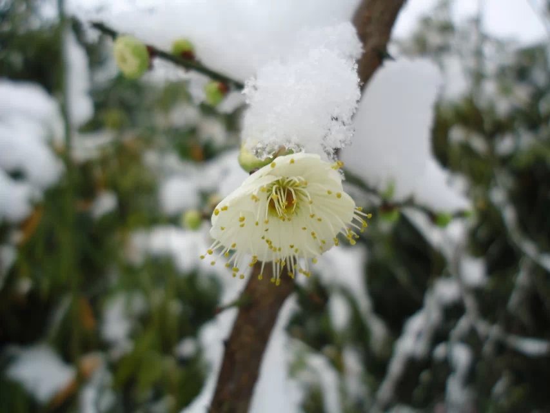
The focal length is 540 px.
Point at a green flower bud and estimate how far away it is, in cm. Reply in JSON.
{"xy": [131, 56], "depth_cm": 9.2}
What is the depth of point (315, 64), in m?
0.07
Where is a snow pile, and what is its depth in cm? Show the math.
Pixel: (400, 135)
Edges: (389, 62), (411, 195)
Apparent size = sqrt((411 - 389)^2 + (195 - 62)^2) = 135 px
Physical size: about 2.7 cm
Distance = focal length * physical size / apparent size = 540 * 2.7 / 135 = 10.8 cm
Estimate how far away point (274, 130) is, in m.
0.07
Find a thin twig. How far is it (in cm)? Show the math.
Pixel: (176, 59)
Edges: (91, 24), (243, 86)
Apparent size = sqrt((243 - 91)^2 + (86 - 24)^2) = 164 px
Physical size: about 2.9 cm
Distance = focal length * physical size / apparent size = 540 * 2.9 / 164 = 9.5 cm
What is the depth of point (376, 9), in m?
0.09
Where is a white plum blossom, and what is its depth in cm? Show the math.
Pixel: (285, 216)
Edges: (201, 256), (345, 193)
Apparent size = sqrt((345 - 201)^2 + (256 - 193)^2) = 157 px
Physical size: about 2.5 cm
Distance = focal length * physical size / apparent size = 540 * 2.5 / 157 = 8.6 cm
